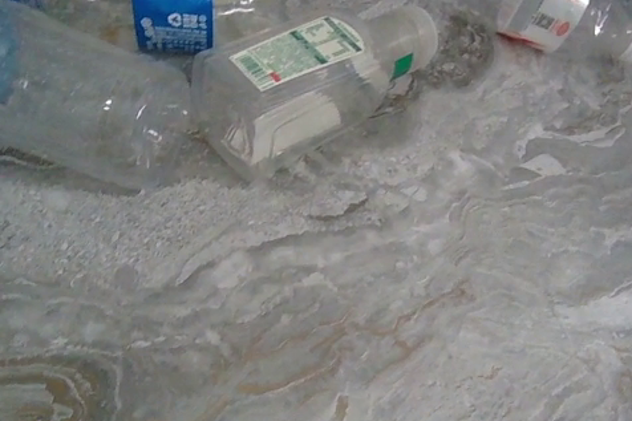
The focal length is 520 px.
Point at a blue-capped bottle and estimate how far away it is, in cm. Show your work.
Location: (98, 109)
Edge pixels: (33, 153), (83, 33)
Apparent size = √((83 - 33)² + (153 - 33)²) = 130 px
Actual size ≈ 6.2 cm
Depth = focal length · actual size / apparent size = 520 · 6.2 / 130 = 24.8 cm
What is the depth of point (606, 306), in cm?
33.1
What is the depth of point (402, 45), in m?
0.322
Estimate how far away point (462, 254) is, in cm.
31.7
